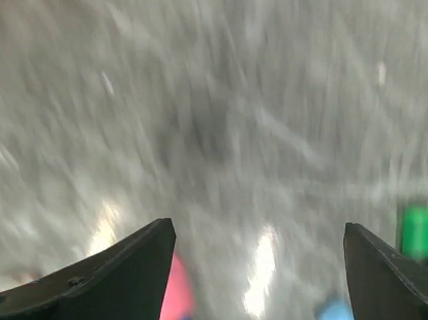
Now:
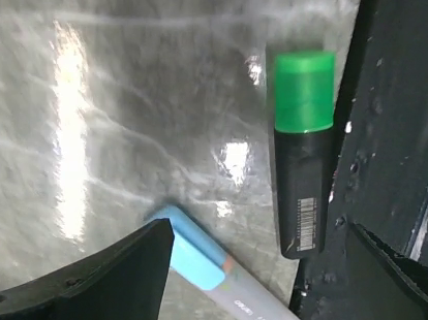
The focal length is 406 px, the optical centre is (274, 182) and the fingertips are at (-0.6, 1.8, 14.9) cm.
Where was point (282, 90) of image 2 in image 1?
[406, 230]
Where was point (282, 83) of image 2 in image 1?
[406, 227]
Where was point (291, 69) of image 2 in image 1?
[410, 221]
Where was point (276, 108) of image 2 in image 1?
[403, 238]
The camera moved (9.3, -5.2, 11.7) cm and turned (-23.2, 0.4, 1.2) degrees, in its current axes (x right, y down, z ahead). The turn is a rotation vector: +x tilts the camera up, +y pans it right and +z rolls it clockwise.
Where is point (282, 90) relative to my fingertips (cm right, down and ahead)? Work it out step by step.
Match in image 1: (406, 230)
Lens distortion: small
Without the rotation = (406, 230) rotated by (23.2, -0.4, -1.2) degrees = (407, 59)
Parallax in x = 407 - 282 = 125 px
Pixels from centre = 407 - 274 = 133 px
Depth = (focal length × move right - pixels from centre × move ahead) / parallax = (406 × 9.3 - 133 × 11.7) / 125 = (3775.8 - 1556.1) / 125 = 2219.7 / 125 = 17.8 cm
Right of the camera = (x - centre x) × depth / focal length = (282 - 274) × 17.8 / 406 = 0.4 cm
Down from the camera = (y - centre y) × depth / focal length = (90 - 182) × 17.8 / 406 = -4.0 cm
From the fingertips = (right, down, depth) - fingertips = (0.4, -4.0, 17.8) - (-0.6, 1.8, 14.9) = (1.0, -5.8, 2.9) cm
Between the fingers? no
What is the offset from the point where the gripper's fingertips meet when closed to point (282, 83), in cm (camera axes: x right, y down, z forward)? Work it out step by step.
Match in image 1: (406, 227)
Lens distortion: small
Without the rotation = (406, 227) rotated by (23.2, -0.4, -1.2) degrees = (407, 56)
Parallax in x = 407 - 282 = 125 px
Pixels from centre = 407 - 274 = 133 px
Depth = (focal length × move right - pixels from centre × move ahead) / parallax = (406 × 9.3 - 133 × 11.7) / 125 = (3775.8 - 1556.1) / 125 = 2219.7 / 125 = 17.8 cm
Right of the camera = (x - centre x) × depth / focal length = (282 - 274) × 17.8 / 406 = 0.4 cm
Down from the camera = (y - centre y) × depth / focal length = (83 - 182) × 17.8 / 406 = -4.3 cm
From the fingertips = (right, down, depth) - fingertips = (0.4, -4.3, 17.8) - (-0.6, 1.8, 14.9) = (1.0, -6.1, 2.9) cm
Between the fingers? no
